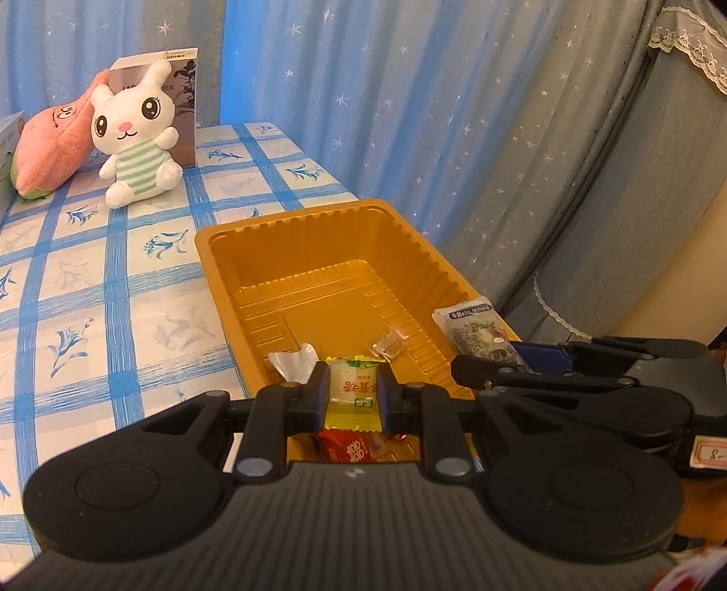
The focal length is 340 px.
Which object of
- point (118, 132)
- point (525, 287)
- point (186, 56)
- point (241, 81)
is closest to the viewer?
point (118, 132)

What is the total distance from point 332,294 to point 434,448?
29.1 centimetres

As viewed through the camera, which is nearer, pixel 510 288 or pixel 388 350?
pixel 388 350

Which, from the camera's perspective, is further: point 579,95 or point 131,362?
point 579,95

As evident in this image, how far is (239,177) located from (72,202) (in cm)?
27.6

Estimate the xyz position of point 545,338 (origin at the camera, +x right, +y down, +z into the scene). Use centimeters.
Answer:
(70.1, 18.7, 109.4)

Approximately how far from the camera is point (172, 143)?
1.224ft

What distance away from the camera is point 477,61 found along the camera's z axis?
673 millimetres

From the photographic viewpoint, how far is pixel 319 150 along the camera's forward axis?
2.471 feet

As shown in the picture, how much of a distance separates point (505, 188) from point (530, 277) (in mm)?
393

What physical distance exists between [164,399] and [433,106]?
833mm

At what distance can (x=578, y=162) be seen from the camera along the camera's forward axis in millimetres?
885

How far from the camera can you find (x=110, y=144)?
0.326m

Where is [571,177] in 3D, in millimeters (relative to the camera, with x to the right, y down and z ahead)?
(726, -367, 923)

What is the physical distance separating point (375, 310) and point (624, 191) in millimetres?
892

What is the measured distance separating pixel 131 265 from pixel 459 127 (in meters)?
0.835

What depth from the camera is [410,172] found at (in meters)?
0.889

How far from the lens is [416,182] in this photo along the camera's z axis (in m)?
0.922

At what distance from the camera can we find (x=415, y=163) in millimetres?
872

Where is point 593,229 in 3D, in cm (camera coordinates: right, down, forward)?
(75.2, -18.1, 86.6)

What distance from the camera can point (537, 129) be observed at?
2.818ft

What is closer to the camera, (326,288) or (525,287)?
(326,288)

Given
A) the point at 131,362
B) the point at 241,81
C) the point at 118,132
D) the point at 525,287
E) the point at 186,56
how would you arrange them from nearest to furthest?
the point at 131,362 < the point at 118,132 < the point at 186,56 < the point at 241,81 < the point at 525,287
